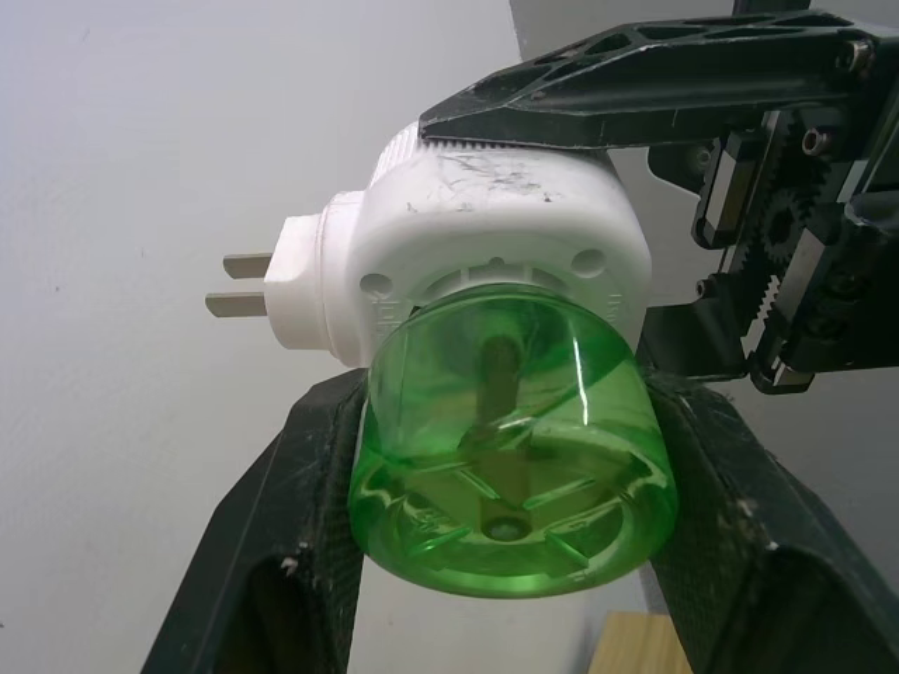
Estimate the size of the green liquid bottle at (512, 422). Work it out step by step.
Physical size ~ 4.2 cm
Endpoints: (512, 287), (512, 597)
Apparent size = 597 - 287 = 310 px
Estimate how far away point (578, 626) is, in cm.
48.5
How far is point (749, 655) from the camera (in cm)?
6.3
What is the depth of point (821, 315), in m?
0.097
